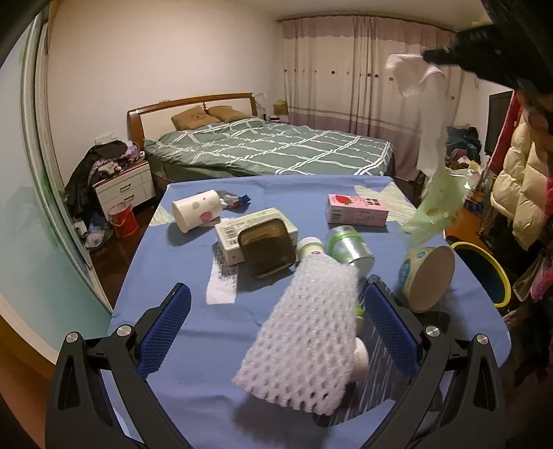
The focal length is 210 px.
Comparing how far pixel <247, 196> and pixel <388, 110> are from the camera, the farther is pixel <388, 110>.
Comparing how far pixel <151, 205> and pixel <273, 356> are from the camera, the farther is pixel <151, 205>.
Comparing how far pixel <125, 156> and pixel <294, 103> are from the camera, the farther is pixel <294, 103>.
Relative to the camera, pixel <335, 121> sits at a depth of ten feet.
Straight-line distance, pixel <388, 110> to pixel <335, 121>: three feet.
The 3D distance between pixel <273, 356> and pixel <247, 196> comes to one foot.
